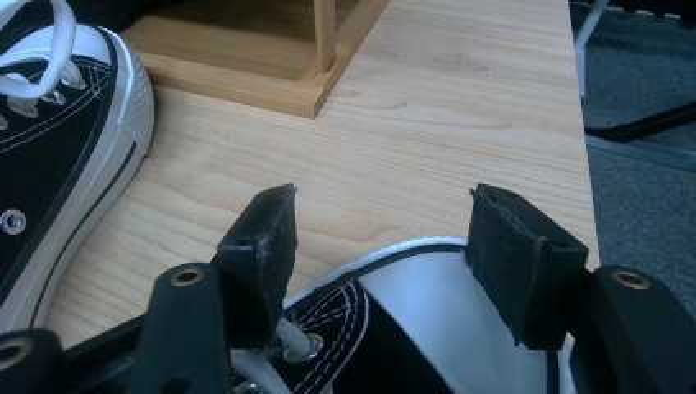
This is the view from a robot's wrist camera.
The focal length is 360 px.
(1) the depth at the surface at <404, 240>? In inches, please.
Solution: Its depth is about 6.3 in.
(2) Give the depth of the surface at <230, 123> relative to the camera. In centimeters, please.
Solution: The camera is 21.6 cm from the surface at <230, 123>.
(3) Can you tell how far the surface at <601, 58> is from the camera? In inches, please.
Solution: Approximately 52.6 in.
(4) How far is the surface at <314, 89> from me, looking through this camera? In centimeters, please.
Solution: Depth: 22.1 cm.
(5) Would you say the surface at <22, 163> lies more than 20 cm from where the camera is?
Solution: No
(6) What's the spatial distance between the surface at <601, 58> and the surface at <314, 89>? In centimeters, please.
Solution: About 155.2 cm apart.
